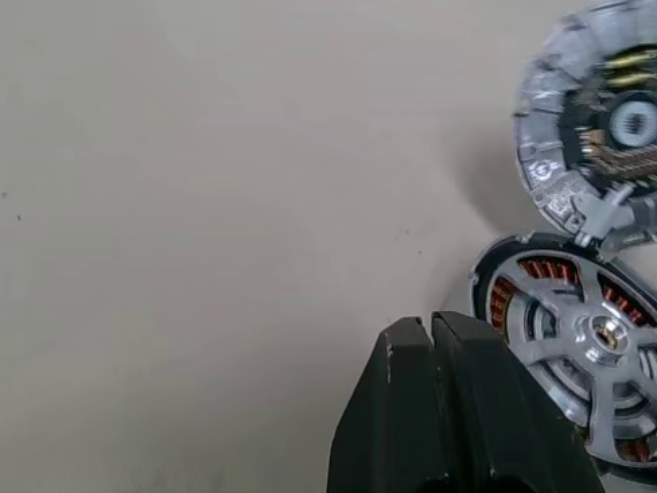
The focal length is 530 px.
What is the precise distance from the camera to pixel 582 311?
0.17 metres

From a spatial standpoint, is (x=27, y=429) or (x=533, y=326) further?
(x=533, y=326)

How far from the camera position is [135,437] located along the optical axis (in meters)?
0.12

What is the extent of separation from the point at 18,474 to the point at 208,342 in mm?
49

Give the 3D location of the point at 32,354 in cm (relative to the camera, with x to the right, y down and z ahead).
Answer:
(-6.8, 2.5, 12.7)

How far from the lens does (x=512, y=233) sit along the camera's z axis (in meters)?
0.21

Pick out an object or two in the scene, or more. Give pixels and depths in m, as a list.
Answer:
- spoked rotor (597, 337): 0.164 m

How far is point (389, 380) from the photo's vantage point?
0.07 metres

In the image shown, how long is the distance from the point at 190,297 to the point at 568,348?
0.11 m

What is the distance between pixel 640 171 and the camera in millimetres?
179

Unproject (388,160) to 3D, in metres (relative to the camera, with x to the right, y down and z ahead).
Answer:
(0.024, -0.034, 0.215)

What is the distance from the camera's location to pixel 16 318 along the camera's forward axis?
0.430 ft

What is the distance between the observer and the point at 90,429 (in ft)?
0.40

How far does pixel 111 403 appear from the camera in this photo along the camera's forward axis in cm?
12.5

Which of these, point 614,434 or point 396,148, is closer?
point 614,434

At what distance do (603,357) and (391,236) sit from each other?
8.1 centimetres

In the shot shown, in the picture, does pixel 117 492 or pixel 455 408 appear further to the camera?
pixel 117 492
